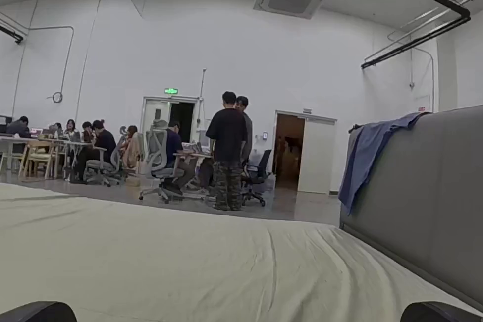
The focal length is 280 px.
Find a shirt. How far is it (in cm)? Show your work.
Location: (229, 128)
Endpoints: (225, 108), (227, 163)
Size in pixels = sqrt((227 - 225)^2 + (163 - 108)^2) = 55 px
Actual size: about 75.4 cm
Depth = focal length * actual size / size in pixels = 280 * 75.4 / 55 = 383.9 cm
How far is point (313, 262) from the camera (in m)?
0.82
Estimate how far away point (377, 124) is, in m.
1.10
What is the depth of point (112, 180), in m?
4.92
